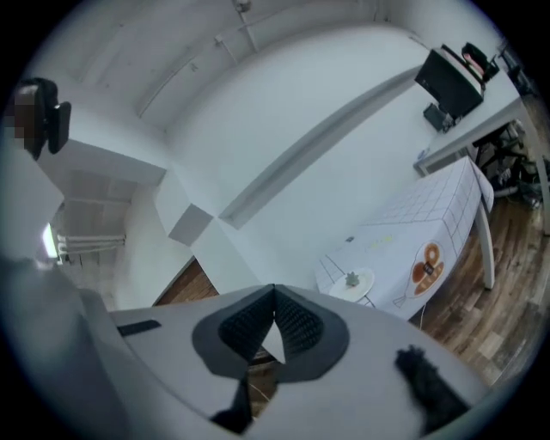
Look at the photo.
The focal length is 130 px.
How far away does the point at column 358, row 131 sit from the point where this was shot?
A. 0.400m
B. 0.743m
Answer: B
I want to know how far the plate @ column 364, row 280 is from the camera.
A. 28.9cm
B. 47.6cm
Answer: A
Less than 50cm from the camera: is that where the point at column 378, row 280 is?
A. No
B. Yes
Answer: B
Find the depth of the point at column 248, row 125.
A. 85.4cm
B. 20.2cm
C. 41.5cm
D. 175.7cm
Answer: A
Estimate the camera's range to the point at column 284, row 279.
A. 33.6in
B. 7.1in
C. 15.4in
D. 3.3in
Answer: A
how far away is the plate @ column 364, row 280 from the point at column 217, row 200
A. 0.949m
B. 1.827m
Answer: A
